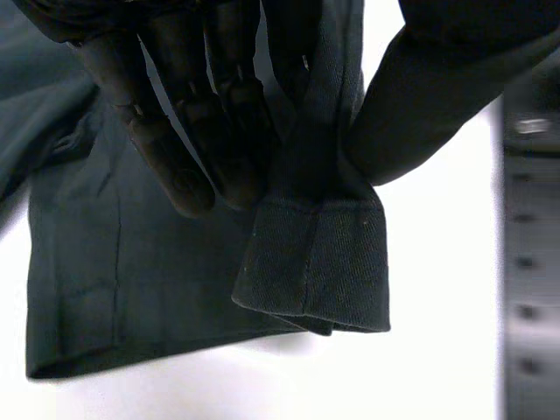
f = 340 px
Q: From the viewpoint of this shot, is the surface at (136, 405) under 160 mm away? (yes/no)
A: no
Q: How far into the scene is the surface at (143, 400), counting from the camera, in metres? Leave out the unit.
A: 0.250
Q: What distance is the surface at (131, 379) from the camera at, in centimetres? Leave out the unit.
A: 25.3
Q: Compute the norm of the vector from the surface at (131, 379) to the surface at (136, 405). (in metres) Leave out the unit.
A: 0.019
